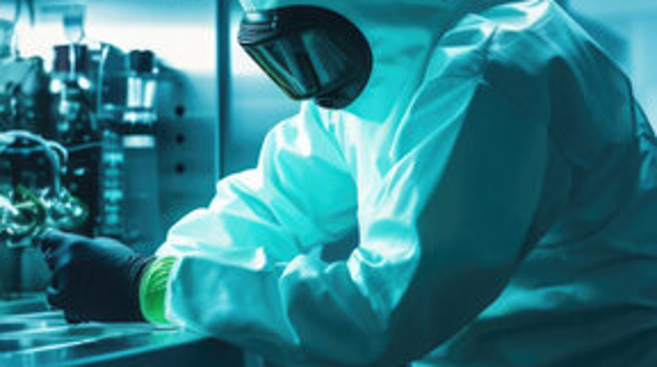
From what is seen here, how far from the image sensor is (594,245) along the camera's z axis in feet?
4.74

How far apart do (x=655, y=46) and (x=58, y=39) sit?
327 cm

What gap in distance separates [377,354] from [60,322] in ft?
1.80

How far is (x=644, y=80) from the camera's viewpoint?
15.1 feet

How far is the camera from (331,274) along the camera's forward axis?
1214 millimetres

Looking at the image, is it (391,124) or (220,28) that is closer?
(391,124)

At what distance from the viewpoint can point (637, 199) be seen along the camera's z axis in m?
1.49

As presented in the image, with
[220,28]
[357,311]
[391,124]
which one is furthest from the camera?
[220,28]

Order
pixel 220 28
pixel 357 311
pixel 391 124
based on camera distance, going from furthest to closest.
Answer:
pixel 220 28 → pixel 391 124 → pixel 357 311

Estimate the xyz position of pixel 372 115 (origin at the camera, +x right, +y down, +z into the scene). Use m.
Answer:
(0.06, -0.09, 1.44)

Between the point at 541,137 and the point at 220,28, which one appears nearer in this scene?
the point at 541,137

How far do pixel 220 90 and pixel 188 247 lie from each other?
429 millimetres

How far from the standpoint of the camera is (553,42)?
4.45 ft

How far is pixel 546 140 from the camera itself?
4.16ft

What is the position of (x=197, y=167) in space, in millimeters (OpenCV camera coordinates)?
(-235, -29, 1889)

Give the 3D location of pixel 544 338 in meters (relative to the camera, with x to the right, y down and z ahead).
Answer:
(0.29, 0.21, 1.43)

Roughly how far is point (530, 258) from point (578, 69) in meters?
0.27

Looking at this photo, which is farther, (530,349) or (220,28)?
(220,28)

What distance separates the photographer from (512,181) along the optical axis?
1.22 meters

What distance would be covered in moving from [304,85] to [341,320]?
1.14 ft

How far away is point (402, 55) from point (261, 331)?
0.41 meters

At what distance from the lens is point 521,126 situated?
1246 mm

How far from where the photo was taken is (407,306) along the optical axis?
1.18 metres
